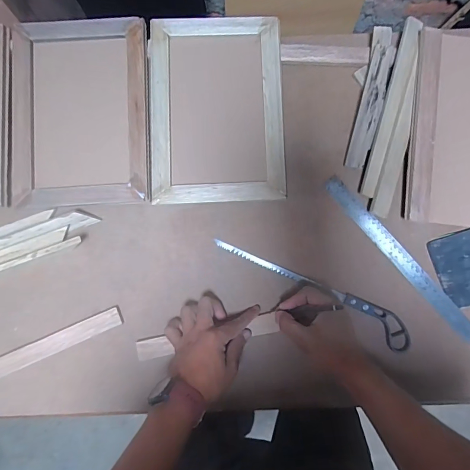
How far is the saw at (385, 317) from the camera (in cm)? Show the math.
Edges: (216, 239), (404, 351)
Actual size ~ 33.9 cm
Size in pixels = sqrt((404 - 216)**2 + (351 - 239)**2) = 219 px
Focal length ~ 350 px
Depth = focal length * actual size / size in pixels = 350 * 33.9 / 219 = 54.2 cm
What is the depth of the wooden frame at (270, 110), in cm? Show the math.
Edges: (216, 18), (216, 202)
Actual size ~ 29.5 cm
Size in pixels = 202 - 18 = 184 px
Depth = focal length * actual size / size in pixels = 350 * 29.5 / 184 = 56.1 cm
